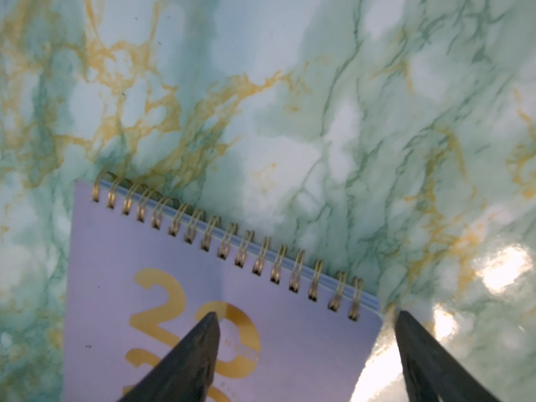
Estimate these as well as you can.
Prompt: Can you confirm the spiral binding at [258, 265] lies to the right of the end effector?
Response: no

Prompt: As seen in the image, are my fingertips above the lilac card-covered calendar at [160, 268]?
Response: no

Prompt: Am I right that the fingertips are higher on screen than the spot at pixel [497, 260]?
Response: no

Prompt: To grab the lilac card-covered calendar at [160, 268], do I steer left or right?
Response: left

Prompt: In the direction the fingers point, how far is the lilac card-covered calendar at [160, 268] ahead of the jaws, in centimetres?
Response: 1.6

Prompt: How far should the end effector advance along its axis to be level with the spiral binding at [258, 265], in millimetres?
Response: 13

